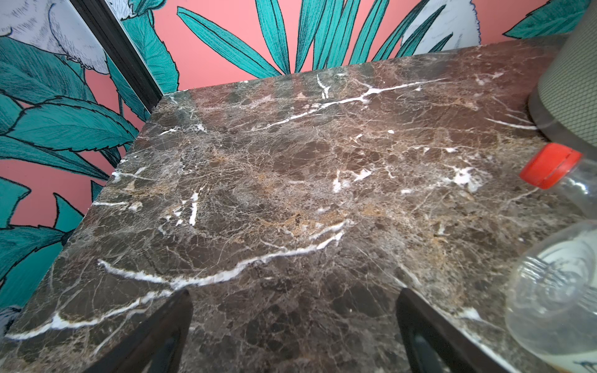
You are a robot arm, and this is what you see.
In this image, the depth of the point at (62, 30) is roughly 28.3 centimetres.
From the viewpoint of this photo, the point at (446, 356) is 6.6 centimetres away.
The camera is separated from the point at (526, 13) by 34.3 centimetres.
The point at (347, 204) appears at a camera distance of 19.7 centimetres.
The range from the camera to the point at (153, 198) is 23.5 centimetres.
